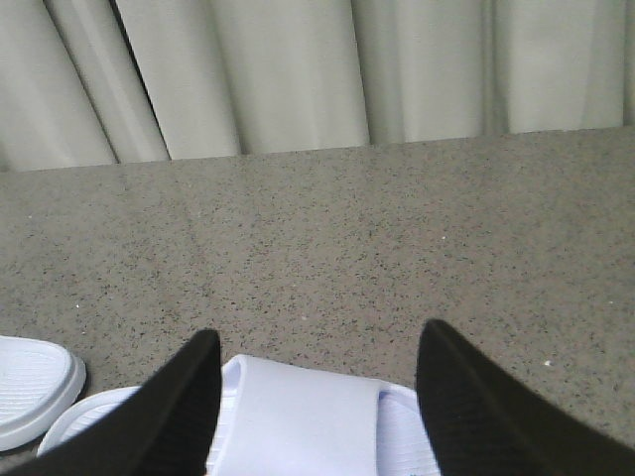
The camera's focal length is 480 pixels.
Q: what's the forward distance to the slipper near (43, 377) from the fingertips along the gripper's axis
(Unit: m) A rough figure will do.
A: 0.18 m.
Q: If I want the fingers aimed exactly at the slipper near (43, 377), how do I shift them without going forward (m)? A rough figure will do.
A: 0.18 m left; 0.14 m down.
